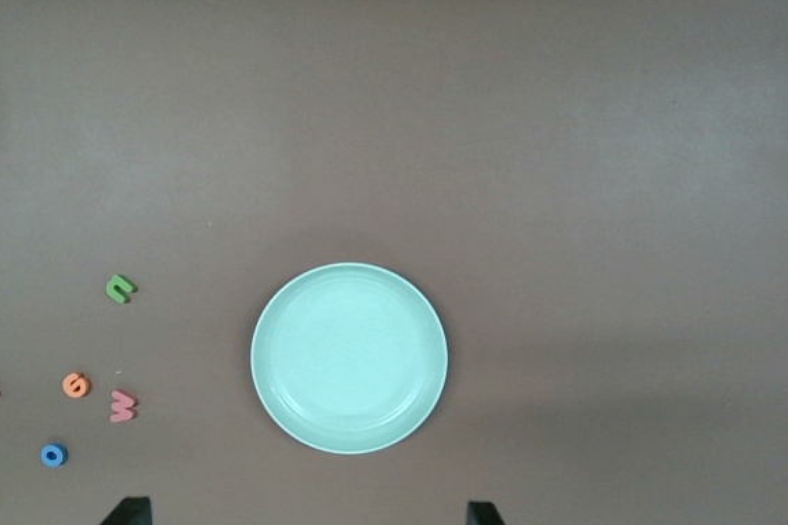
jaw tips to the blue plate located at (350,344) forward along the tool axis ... 396 mm
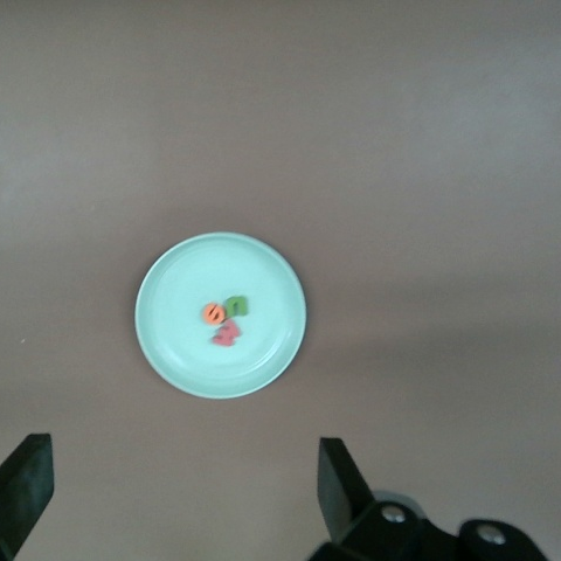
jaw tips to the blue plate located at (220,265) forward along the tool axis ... 381 mm
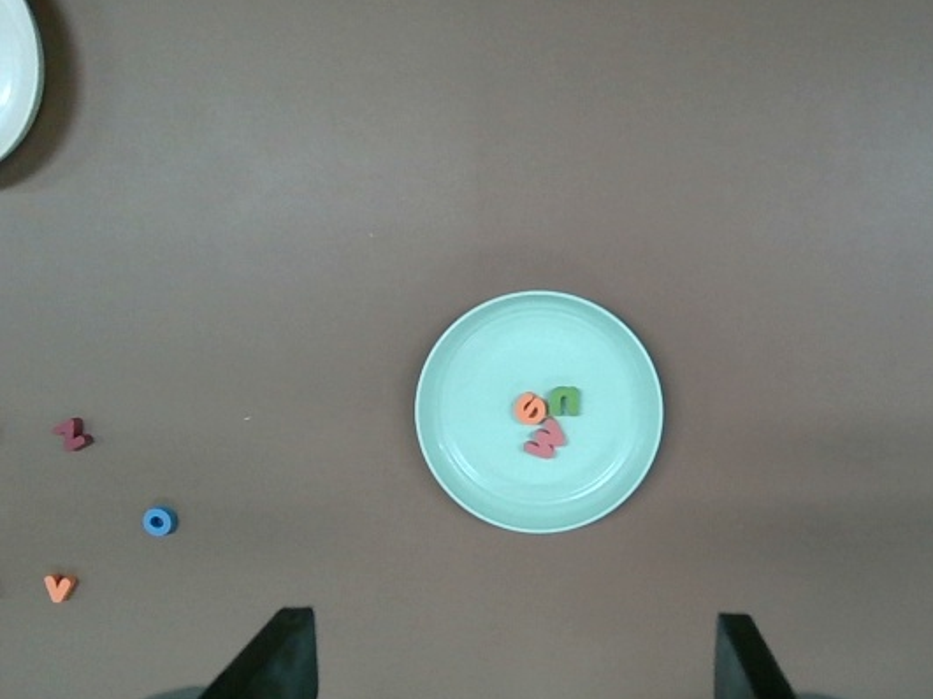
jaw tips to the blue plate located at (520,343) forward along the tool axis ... 399 mm
